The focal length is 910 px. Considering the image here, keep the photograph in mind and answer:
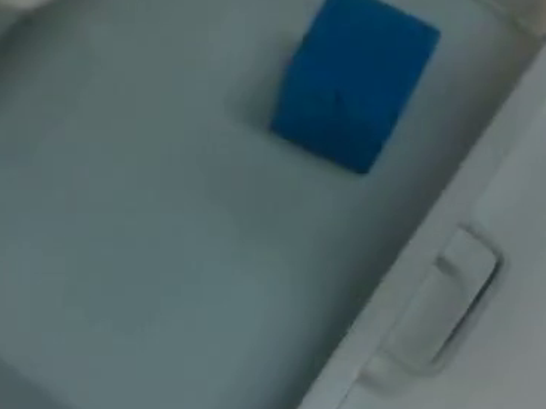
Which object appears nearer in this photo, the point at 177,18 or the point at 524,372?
the point at 524,372

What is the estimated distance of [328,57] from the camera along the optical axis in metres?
0.377

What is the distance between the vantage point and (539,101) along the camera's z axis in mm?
378

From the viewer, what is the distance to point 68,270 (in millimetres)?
403

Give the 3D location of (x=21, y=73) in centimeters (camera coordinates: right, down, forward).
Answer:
(-11.8, -6.1, 43.0)

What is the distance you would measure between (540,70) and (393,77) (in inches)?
2.41

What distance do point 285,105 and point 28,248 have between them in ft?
0.429

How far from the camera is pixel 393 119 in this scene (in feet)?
1.224

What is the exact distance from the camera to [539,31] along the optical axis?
0.458m

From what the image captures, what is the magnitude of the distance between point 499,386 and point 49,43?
0.848ft

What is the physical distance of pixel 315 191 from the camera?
42.3cm

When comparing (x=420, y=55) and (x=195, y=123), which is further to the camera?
(x=195, y=123)

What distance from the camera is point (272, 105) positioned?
443 millimetres

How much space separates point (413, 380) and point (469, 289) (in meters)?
0.049

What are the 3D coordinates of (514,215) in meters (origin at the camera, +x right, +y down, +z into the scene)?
(0.109, 0.005, 0.418)

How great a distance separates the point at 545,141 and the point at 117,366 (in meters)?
0.223

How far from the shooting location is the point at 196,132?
43.6 cm

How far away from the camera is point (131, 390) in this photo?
0.379m

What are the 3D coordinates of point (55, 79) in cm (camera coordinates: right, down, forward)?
(-10.2, -5.9, 43.1)

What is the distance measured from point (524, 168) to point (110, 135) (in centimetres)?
19.3

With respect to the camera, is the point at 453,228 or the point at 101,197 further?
the point at 101,197
